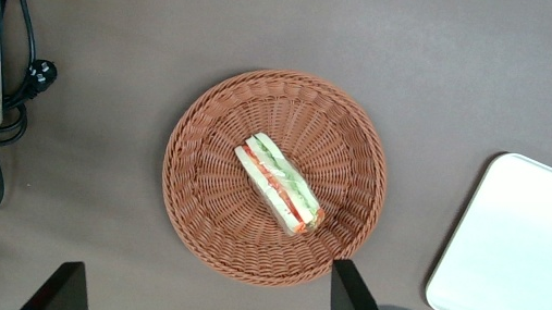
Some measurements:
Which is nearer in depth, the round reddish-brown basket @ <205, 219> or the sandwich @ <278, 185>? Of the round reddish-brown basket @ <205, 219> and the sandwich @ <278, 185>, the shallower in depth is the sandwich.
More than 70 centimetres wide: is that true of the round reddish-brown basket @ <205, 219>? No.
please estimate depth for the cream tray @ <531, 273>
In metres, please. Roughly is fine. The cream tray @ <531, 273> has a depth from the camera of 0.64 metres.
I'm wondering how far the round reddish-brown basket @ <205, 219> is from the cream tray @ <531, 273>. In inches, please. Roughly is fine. Going straight from the cream tray @ <531, 273> to the round reddish-brown basket @ <205, 219> covers 20 inches.
